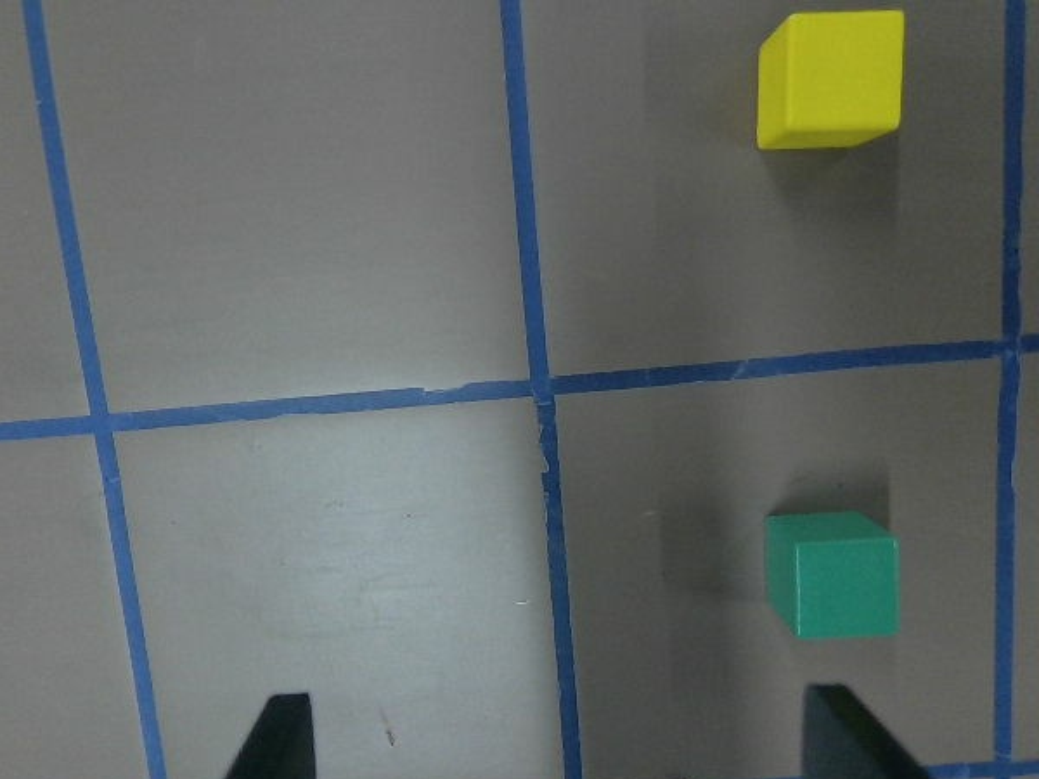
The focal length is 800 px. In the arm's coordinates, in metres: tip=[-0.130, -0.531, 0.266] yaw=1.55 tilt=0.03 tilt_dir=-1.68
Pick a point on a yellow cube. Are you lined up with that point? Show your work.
Yellow cube: pixel (828, 64)
Spot straight below the gripper: (530, 469)
Gap right in the picture ≈ 0.131 m
Gap up in the picture ≈ 0.188 m
Picture right, in the arm's axes = (cos(yaw), sin(yaw)) = (cos(1.55), sin(1.55)) = (0.021, 1.000)
Picture up, in the arm's axes = (-sin(yaw), cos(yaw)) = (-1.000, 0.021)
Move = gap right * picture right + gap up * picture up = 0.131 * (0.021, 1.000) + 0.188 * (-1.000, 0.021) = (-0.185, 0.135) m
Target = tip + move = (-0.130, -0.531) + (-0.185, 0.135) = (-0.315, -0.396) m
Distance to move = sqrt((-0.185)^2 + 0.135^2) = 0.229 m
Lined up (within 0.02 m)? 0.229 >= 0.02, so no
